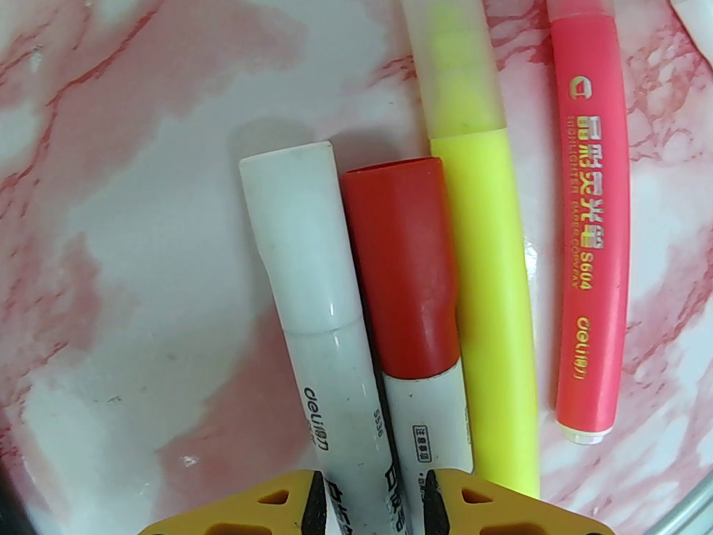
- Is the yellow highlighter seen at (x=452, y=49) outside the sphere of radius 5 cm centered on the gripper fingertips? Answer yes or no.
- Yes.
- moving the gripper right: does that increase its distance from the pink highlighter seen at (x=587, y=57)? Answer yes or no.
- No.
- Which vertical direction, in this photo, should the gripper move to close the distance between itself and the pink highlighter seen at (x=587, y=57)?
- Up.
